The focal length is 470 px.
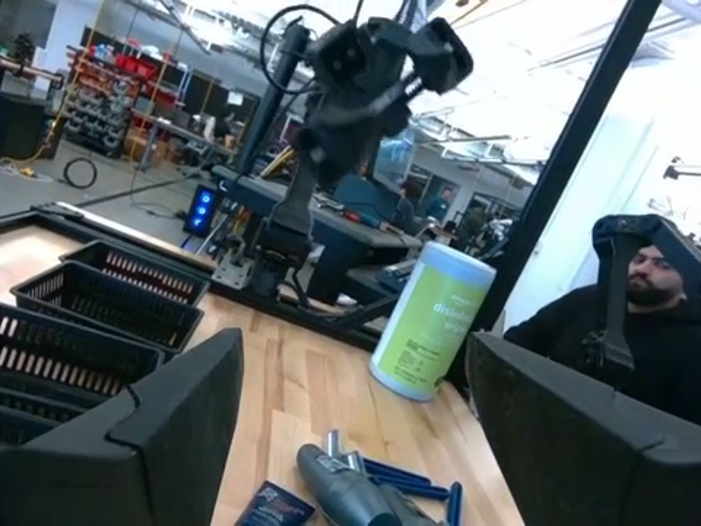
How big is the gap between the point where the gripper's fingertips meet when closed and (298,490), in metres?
0.354

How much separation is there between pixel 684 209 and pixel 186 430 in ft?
15.634

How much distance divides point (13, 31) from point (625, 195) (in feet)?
17.520

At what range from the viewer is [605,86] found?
2.522ft

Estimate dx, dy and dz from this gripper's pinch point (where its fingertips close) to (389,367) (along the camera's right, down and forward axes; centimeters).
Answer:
(5.5, 13.7, 60.5)

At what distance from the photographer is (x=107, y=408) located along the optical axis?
0.065 metres

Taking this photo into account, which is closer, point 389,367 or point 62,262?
point 62,262

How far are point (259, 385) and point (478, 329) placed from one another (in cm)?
44.7

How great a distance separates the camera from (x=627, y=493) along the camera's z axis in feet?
0.207

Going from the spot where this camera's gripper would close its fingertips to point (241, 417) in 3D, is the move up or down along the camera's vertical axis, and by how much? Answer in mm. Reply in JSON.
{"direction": "down", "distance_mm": 139}

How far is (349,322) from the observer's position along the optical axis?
33.20 inches

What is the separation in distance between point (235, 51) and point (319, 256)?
3.805 metres

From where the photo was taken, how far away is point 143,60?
4.137 meters

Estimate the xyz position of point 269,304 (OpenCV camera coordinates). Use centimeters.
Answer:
(-13.9, 7.1, 79.7)

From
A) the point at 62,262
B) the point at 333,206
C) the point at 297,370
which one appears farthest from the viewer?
the point at 333,206

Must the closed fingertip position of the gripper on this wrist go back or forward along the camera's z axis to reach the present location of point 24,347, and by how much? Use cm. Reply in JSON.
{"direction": "forward", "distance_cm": 27.6}

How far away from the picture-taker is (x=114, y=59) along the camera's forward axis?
4042 millimetres

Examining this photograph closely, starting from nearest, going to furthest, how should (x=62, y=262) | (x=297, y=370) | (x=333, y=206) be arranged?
(x=62, y=262), (x=297, y=370), (x=333, y=206)

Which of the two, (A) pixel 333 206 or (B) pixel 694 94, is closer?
(A) pixel 333 206

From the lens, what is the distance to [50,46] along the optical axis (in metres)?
3.974

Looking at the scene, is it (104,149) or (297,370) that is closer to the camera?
(297,370)

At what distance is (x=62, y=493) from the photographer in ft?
0.132

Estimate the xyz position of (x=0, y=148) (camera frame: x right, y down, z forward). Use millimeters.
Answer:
(-2675, -879, 3392)

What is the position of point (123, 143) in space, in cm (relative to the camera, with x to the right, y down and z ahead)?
(-217.0, -113.8, 435.0)

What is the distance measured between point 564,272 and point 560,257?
0.137 m

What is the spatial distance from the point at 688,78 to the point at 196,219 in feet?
13.188

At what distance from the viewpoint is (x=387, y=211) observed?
139.8 cm
